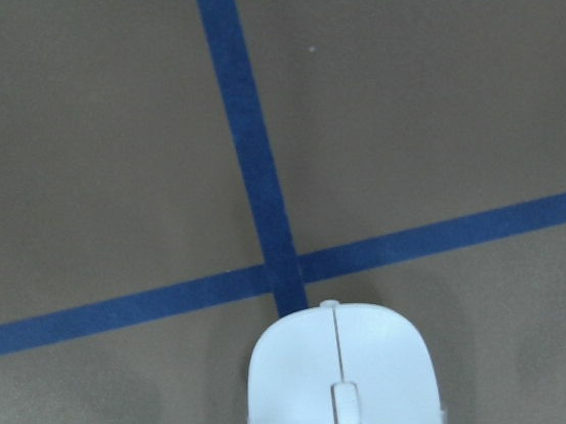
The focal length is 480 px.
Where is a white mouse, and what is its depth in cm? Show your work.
Pixel: (344, 389)
Opposite edges: (248, 382), (436, 382)
Size in pixels = 436 - 248 = 188 px
Physical size: about 5.1 cm
Distance = focal length * physical size / size in pixels = 480 * 5.1 / 188 = 13.0 cm
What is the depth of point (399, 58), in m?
0.139
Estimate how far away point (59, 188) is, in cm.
14.1
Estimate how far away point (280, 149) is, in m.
0.142
